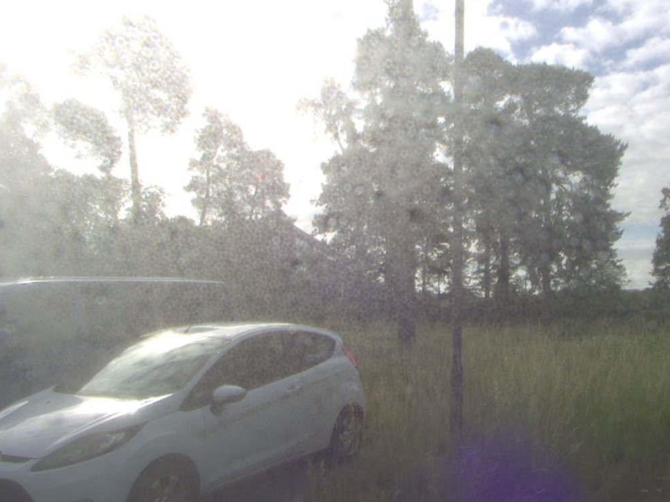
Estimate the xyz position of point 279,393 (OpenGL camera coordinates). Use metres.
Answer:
(-0.49, -1.20, -5.80)

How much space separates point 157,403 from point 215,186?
6622cm

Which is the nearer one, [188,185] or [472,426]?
[472,426]

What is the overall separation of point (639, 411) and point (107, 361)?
5.27 meters

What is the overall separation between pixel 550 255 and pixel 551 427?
44.2m

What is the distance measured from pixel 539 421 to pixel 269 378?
99.4 inches

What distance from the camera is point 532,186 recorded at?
151ft

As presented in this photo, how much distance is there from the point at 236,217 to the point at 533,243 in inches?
1153

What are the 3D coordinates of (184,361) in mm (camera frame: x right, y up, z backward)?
(-1542, -1096, -6896)

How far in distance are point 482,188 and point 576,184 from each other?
288 inches

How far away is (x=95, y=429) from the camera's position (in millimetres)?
4528

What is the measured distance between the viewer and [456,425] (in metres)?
5.21

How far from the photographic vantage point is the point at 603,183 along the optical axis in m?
46.3

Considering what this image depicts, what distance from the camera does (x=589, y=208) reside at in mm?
45623

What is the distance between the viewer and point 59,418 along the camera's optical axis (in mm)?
4742

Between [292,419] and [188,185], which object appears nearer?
[292,419]

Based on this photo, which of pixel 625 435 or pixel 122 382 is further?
pixel 625 435

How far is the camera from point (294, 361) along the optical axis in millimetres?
6305

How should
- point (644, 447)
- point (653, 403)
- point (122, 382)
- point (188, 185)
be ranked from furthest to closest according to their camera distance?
point (188, 185), point (653, 403), point (644, 447), point (122, 382)

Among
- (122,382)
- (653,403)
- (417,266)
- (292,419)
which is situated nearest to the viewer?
(122,382)

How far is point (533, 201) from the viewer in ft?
148

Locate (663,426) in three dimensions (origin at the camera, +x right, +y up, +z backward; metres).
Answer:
(3.37, -1.71, -6.43)

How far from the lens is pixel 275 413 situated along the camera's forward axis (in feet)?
18.7
